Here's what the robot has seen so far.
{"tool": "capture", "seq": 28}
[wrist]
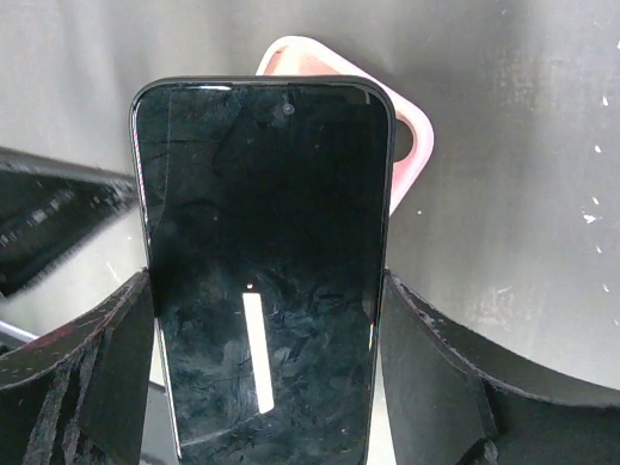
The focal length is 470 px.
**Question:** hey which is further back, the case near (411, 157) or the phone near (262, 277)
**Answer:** the case

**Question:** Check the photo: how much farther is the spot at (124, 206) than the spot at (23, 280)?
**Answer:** around 3.0cm

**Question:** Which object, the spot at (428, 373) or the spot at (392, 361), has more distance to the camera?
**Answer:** the spot at (392, 361)

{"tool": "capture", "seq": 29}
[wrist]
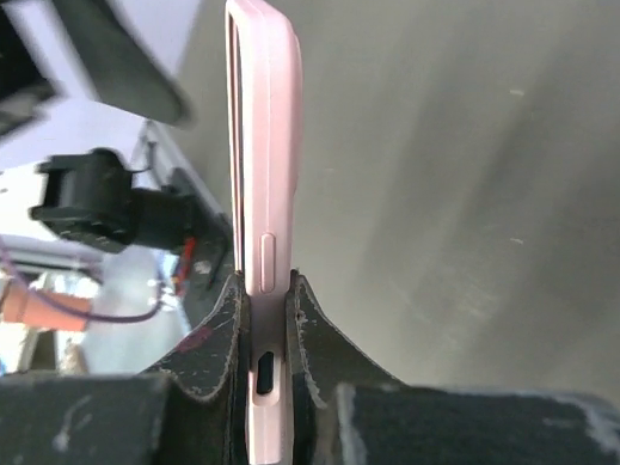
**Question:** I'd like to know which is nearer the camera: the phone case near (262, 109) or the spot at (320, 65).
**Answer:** the phone case near (262, 109)

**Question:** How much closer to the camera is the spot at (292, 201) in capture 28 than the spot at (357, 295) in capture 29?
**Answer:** 16.6cm

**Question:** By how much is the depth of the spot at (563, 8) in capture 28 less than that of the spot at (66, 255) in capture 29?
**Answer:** 64.3cm

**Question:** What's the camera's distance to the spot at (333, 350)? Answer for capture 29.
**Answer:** around 8.8cm

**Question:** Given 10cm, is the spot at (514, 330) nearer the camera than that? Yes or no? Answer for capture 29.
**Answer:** no

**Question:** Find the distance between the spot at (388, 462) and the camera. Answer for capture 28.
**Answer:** around 22.2cm

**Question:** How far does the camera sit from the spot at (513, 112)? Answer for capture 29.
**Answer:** around 23.0cm

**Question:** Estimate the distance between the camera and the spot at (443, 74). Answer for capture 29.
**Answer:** around 26.8cm

